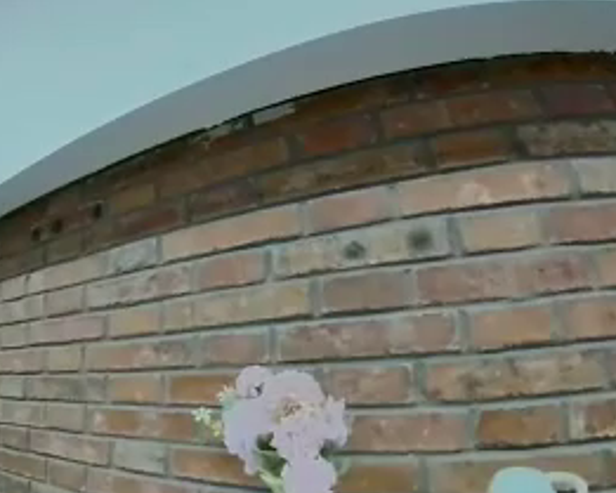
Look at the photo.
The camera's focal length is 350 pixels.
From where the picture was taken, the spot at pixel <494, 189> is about 19 inches away.
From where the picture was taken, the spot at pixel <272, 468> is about 11 inches away.
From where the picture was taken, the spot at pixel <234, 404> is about 13 inches away.
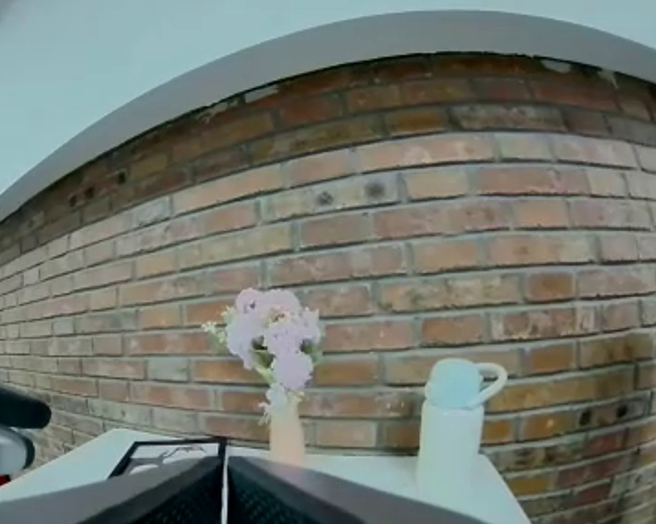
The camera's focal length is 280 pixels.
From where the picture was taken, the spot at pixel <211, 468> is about 3 inches away.
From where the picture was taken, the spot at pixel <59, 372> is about 19 inches away.
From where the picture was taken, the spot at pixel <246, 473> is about 3 inches away.
